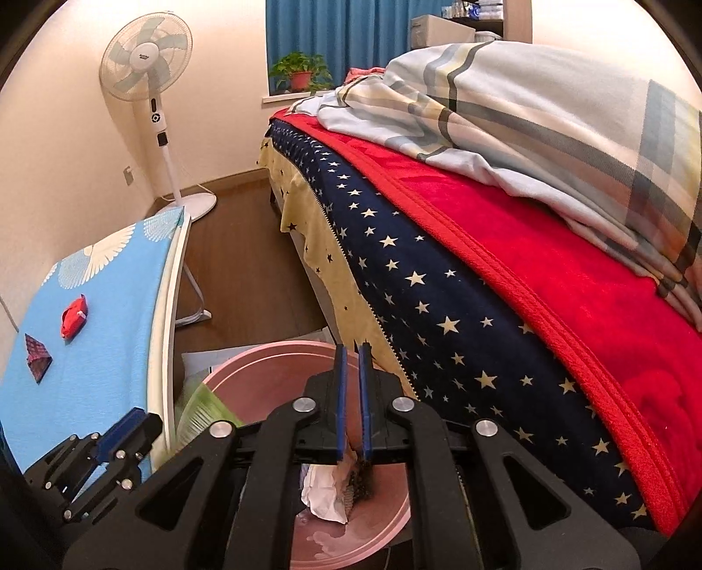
<question>Does the star-patterned blanket @ (439, 307) or the pink bin @ (263, 364) sit farther from the camera?</question>
<answer>The pink bin</answer>
<question>Is it the point at (540, 378) or the point at (275, 202) that's closer to the camera?</question>
<answer>The point at (540, 378)</answer>
<question>Give me the depth of the black wrapper @ (362, 478).</question>
<answer>About 360 mm</answer>
<question>I want to know how far the black wrapper @ (362, 478) is from the star-patterned blanket @ (439, 307).</question>
<answer>About 362 mm</answer>
<question>Distance of the point at (159, 260) from camera < 800 mm? (Y/N)</question>
<answer>Y</answer>
